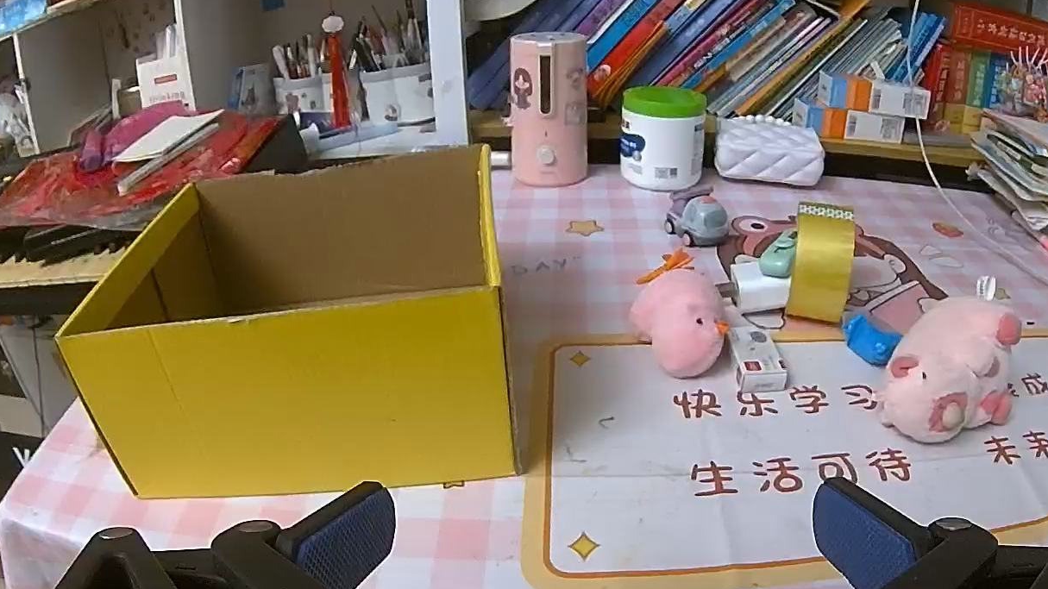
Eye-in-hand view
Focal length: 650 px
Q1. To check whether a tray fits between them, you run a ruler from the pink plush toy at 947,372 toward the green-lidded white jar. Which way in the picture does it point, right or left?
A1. left

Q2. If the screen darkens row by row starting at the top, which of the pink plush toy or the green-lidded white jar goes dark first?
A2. the green-lidded white jar

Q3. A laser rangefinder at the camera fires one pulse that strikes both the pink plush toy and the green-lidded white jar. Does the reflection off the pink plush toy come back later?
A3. no

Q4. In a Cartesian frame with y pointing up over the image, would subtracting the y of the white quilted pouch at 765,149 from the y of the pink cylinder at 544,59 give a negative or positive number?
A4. positive

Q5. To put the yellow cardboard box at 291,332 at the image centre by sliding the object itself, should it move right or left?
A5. right

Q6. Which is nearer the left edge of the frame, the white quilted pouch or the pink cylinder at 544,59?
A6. the pink cylinder

